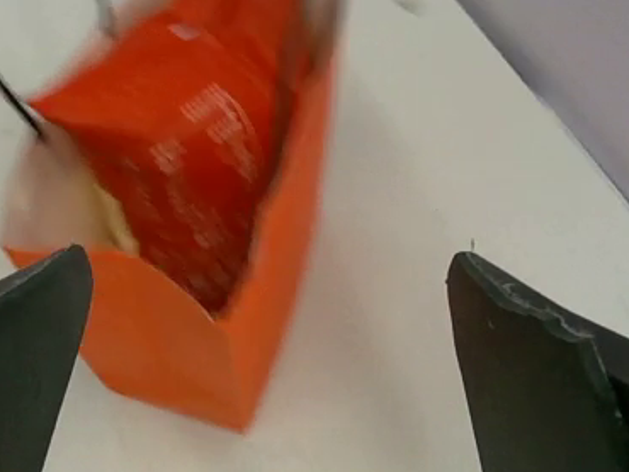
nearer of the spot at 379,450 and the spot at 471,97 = spot at 379,450
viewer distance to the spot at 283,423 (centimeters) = 51.8
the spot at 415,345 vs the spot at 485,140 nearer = spot at 415,345
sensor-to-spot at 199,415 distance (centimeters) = 50.0
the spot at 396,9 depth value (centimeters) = 71.8
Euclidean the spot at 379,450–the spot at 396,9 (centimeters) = 46.0
